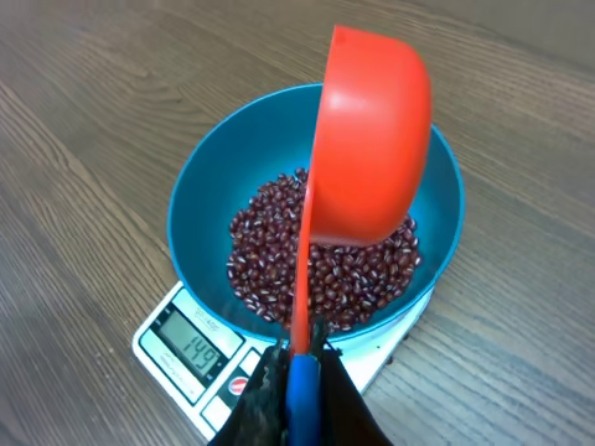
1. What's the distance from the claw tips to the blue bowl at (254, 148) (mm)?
216 mm
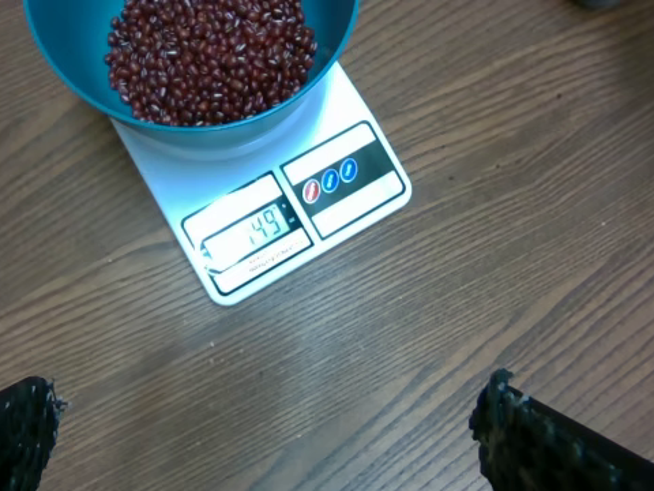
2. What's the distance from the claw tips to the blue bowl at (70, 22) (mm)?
246 mm
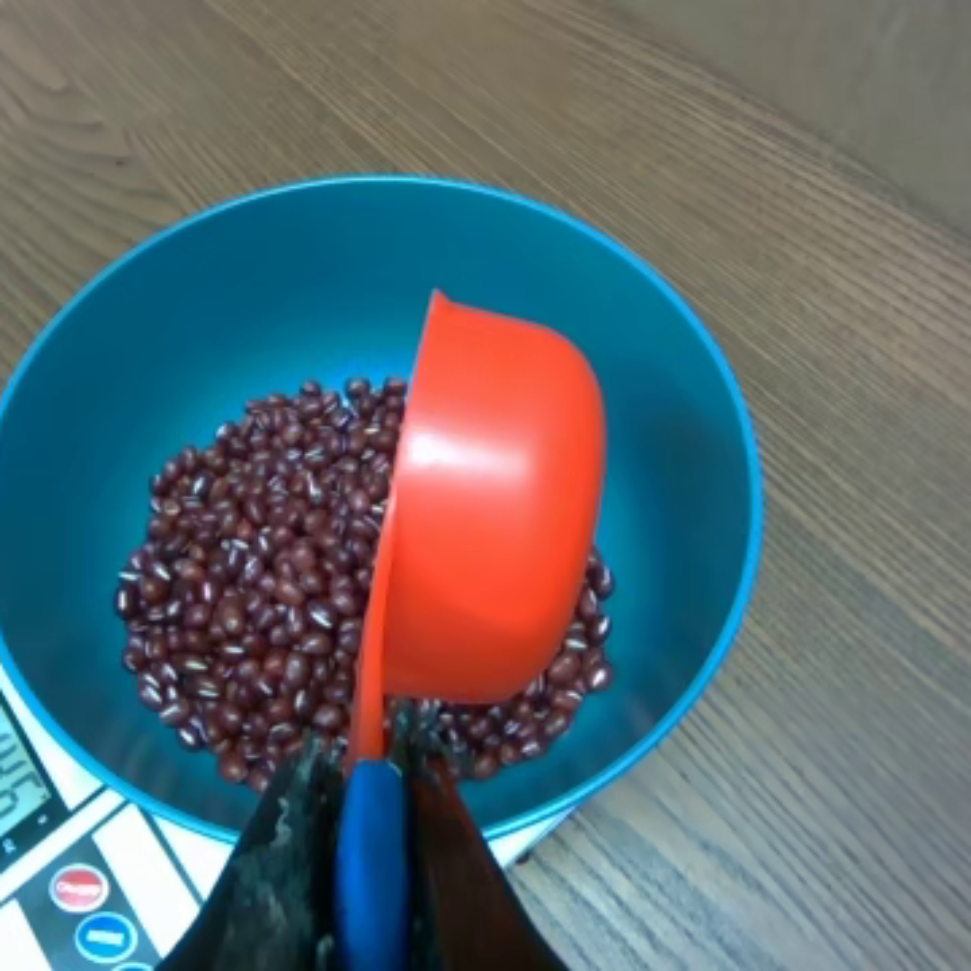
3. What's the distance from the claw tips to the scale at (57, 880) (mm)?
171 mm
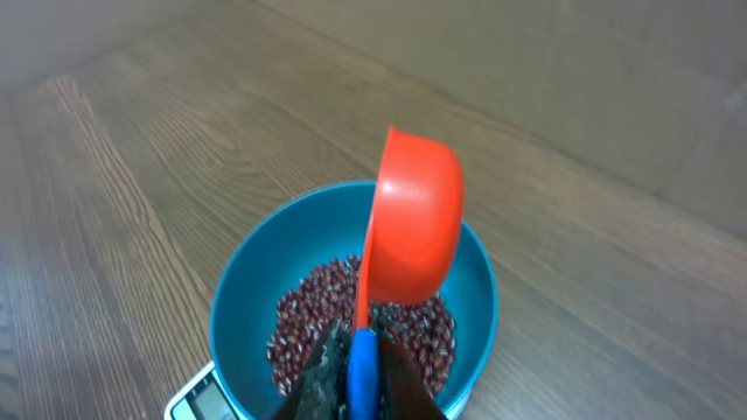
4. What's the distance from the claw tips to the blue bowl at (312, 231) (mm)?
202 mm
